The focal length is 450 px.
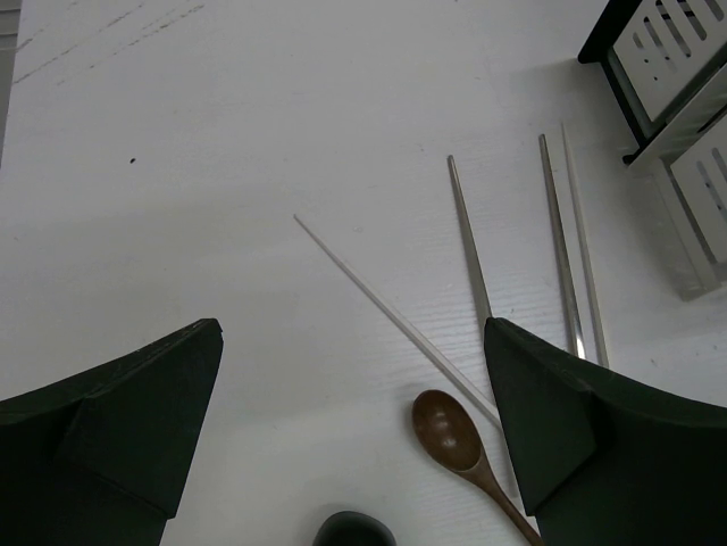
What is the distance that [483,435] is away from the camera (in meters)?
0.26

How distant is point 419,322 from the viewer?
0.28 m

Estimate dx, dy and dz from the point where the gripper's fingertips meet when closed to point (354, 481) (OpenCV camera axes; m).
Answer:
(-0.001, 0.099, 0.102)

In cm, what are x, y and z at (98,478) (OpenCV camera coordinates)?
(-5.0, 3.7, 8.1)

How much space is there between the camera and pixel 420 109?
0.34 m

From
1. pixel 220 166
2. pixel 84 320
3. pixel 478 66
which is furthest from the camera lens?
pixel 478 66

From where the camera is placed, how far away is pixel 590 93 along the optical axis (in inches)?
13.98

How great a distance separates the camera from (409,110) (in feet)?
1.13

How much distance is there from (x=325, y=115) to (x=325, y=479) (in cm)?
25.6

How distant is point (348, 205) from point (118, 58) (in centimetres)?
23.0

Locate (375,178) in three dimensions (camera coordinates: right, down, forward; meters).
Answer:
(0.006, -0.073, 0.322)

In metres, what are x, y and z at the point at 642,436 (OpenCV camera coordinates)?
(0.039, 0.022, 0.063)

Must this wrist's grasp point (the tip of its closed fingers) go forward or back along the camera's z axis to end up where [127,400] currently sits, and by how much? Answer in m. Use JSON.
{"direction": "back", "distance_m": 0.058}

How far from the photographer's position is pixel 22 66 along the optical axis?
0.35 m

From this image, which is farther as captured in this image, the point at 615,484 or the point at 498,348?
the point at 498,348

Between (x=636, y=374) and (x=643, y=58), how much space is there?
0.22 meters

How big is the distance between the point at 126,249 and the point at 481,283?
23.9 cm

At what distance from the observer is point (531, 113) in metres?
0.35

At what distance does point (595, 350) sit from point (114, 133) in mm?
373

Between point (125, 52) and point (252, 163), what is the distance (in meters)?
0.15

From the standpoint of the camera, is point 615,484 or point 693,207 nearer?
point 615,484

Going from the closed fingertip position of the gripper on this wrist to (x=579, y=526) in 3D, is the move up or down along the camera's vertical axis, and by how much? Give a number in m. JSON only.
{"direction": "down", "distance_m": 0.030}

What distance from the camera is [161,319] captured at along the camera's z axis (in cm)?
28.2

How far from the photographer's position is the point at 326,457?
25.6cm

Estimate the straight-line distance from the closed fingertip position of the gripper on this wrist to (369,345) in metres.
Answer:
0.13

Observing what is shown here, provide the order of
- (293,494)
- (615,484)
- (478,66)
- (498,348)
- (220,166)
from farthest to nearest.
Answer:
(478,66) > (220,166) > (293,494) > (498,348) > (615,484)
